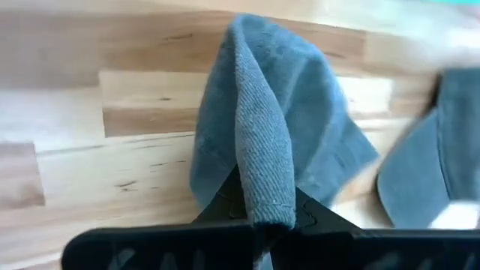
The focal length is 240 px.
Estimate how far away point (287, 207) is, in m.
0.067
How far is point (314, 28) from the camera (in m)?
0.211
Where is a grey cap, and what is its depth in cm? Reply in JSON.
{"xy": [429, 176], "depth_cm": 29.2}
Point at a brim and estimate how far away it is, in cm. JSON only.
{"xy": [410, 183], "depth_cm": 29.5}
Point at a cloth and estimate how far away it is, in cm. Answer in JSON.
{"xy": [277, 127], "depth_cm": 8.1}
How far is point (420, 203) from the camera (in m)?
0.304
